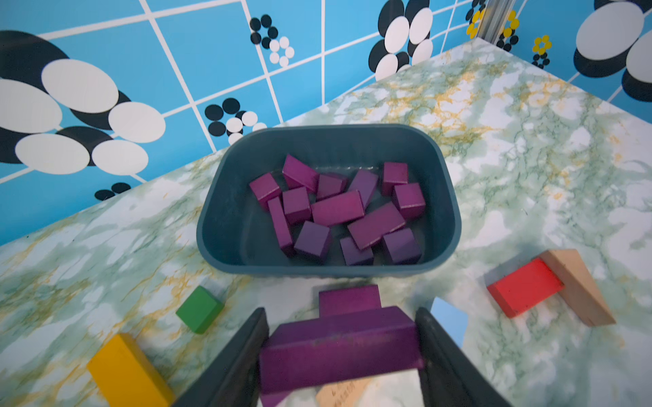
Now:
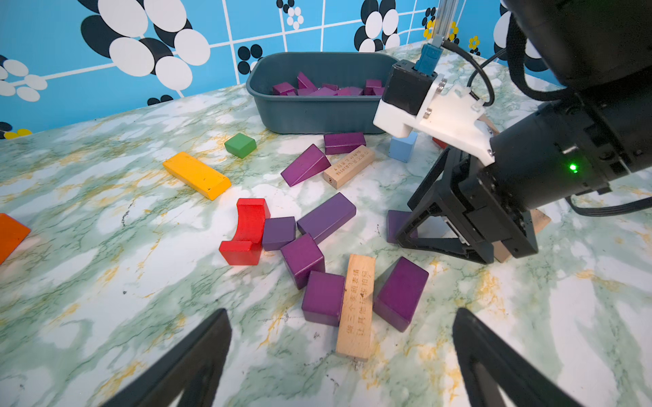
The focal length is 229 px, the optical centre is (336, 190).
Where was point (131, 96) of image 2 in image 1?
[71, 194]
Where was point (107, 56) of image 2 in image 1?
[16, 162]
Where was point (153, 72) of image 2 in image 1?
[91, 164]
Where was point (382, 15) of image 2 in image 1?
[409, 20]
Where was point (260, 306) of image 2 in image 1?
out of view
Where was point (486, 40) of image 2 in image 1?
[562, 43]
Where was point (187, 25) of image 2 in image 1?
[123, 99]
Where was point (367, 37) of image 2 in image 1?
[387, 52]
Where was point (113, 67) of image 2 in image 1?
[31, 171]
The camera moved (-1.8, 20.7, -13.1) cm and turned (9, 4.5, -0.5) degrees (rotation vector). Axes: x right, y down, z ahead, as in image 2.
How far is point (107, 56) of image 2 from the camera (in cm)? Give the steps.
In image 1: (16, 162)
Lens distortion: small, but non-square pixels can throw off triangulation
Estimated depth ≈ 36.3 cm
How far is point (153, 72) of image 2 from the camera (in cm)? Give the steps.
In image 1: (91, 164)
Lens distortion: small, but non-square pixels can throw off triangulation
Estimated depth ≈ 40.5 cm
